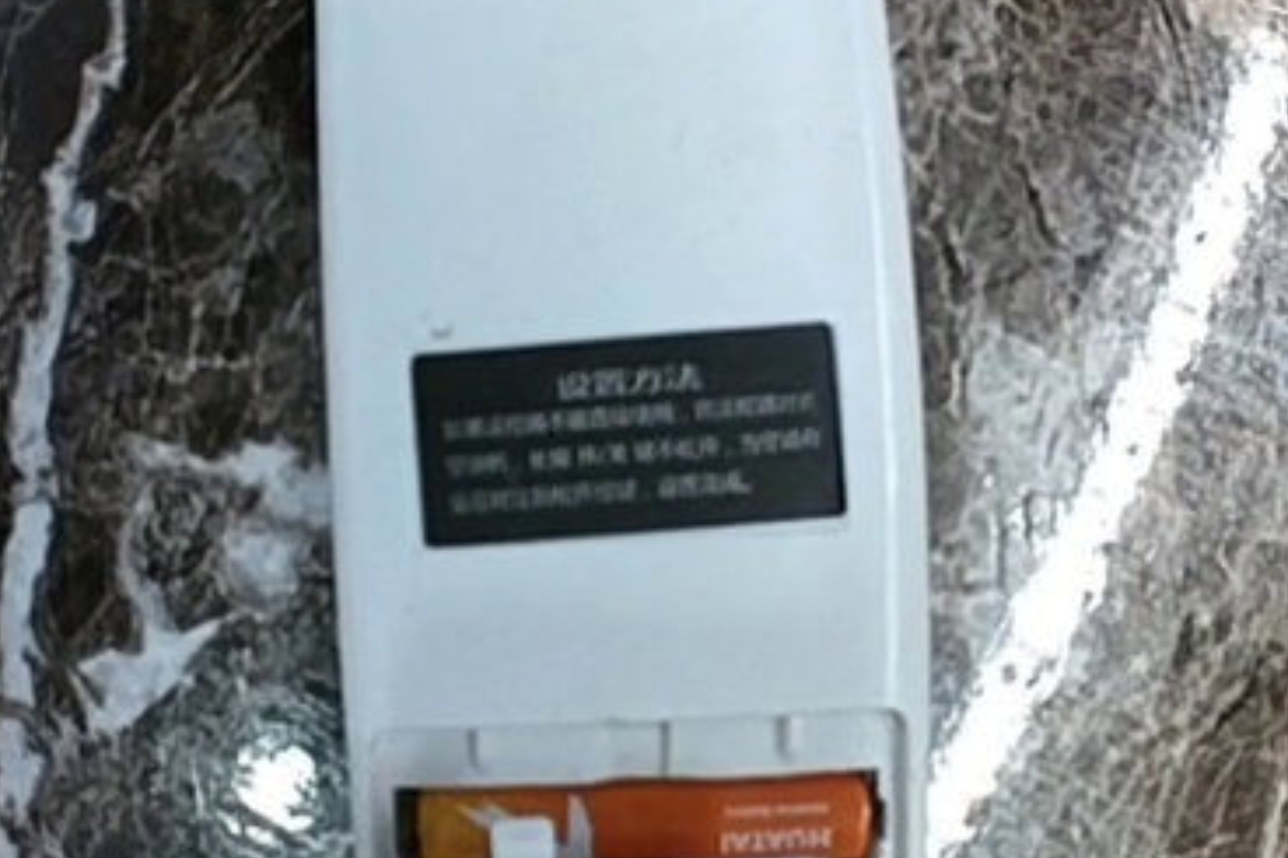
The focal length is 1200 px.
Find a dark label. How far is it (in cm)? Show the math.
Pixel: (673, 432)
Endpoints: (422, 453), (837, 420)
Span in the image = √((837 − 422)² + (453 − 420)²) = 416 px
Physical span ≈ 3.6 cm
Distance from the camera = focal length × physical span ÷ span in the image = 1200 × 3.6 ÷ 416 = 10.4 cm
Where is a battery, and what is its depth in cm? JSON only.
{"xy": [635, 821], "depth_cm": 10.3}
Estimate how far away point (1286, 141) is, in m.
0.11
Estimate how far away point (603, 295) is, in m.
0.10
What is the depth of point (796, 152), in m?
0.10
